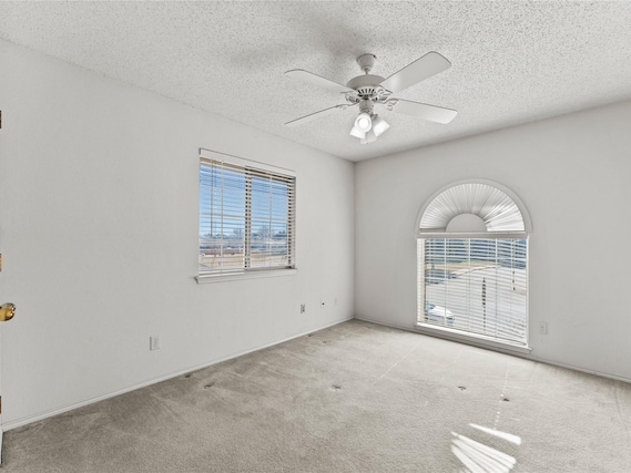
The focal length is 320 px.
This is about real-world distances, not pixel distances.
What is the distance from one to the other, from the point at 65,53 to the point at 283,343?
10.9 ft

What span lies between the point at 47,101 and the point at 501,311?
4.64m

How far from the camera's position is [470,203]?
3.89m

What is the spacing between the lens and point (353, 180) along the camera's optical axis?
201 inches

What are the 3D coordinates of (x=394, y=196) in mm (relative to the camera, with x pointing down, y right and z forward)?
(-580, 1151, 4624)

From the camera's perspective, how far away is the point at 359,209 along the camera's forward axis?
5.07 metres

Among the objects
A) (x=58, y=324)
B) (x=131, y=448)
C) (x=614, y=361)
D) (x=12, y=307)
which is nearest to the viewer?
(x=12, y=307)

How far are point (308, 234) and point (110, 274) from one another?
234 cm

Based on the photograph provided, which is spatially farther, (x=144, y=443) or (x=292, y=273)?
(x=292, y=273)

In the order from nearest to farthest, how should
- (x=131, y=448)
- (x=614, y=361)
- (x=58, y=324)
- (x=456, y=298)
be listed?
1. (x=131, y=448)
2. (x=58, y=324)
3. (x=614, y=361)
4. (x=456, y=298)

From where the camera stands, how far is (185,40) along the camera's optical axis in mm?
2178

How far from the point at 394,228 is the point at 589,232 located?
2.21m

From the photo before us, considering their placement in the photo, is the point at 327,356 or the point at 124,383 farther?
the point at 327,356

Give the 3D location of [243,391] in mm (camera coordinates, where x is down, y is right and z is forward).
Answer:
(1291, -593, 2709)

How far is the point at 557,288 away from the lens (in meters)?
3.21

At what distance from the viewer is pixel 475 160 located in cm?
380

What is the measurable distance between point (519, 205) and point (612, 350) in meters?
1.60

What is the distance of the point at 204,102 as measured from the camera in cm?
309

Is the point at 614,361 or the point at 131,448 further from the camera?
the point at 614,361

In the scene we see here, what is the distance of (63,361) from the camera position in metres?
2.42

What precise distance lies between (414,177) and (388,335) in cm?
216

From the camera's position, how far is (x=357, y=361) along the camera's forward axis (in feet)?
10.9

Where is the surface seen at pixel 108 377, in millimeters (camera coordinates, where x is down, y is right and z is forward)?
(1116, -1636, 2630)
